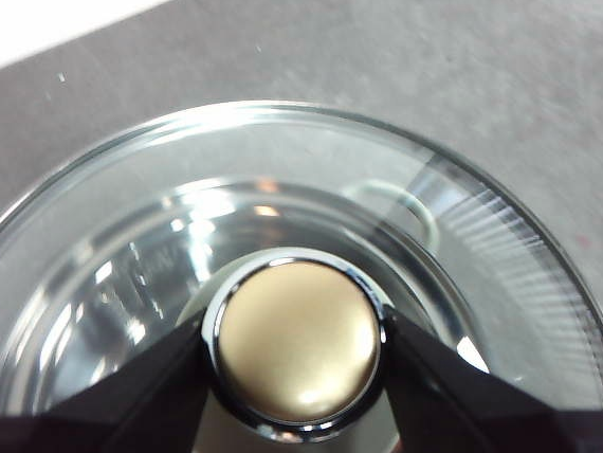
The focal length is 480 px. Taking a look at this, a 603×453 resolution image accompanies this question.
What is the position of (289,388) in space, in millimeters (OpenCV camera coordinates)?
(-3, 34, 102)

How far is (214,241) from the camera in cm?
25.1

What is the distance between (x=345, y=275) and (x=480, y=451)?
0.05 metres

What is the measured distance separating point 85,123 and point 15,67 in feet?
0.41

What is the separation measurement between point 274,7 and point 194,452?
60.3cm

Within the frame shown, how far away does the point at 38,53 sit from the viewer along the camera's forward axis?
54.6 cm

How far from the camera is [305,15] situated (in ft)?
2.01

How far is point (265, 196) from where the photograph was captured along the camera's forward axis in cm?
26.7

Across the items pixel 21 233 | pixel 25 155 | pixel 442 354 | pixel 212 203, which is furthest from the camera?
pixel 25 155

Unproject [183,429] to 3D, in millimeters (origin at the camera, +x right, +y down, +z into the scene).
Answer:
(-25, 42, 100)

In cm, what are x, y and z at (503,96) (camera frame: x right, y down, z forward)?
(22.8, -14.7, 55.0)

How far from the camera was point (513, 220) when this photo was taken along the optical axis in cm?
26.0

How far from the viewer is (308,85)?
21.44 inches

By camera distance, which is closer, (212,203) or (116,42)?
(212,203)

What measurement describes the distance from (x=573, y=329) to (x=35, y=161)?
1.528 ft

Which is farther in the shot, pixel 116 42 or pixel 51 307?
pixel 116 42

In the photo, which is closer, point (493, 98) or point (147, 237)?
point (147, 237)

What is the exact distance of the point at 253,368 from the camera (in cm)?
10.4

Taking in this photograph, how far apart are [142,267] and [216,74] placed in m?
0.36

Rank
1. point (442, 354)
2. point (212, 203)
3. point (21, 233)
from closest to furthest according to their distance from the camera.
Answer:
point (442, 354)
point (21, 233)
point (212, 203)

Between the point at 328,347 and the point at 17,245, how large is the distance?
0.18 meters

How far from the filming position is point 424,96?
0.54 m

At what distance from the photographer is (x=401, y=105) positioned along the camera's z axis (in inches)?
21.06
